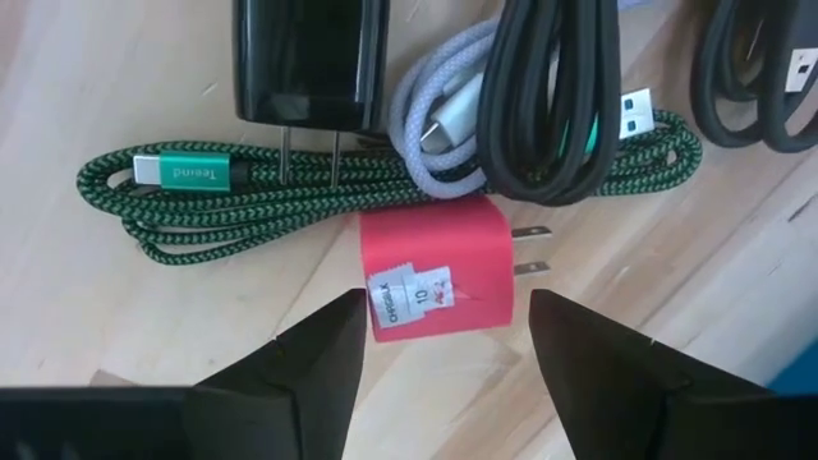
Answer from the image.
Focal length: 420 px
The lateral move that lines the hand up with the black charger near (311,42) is 0.031 meters left.
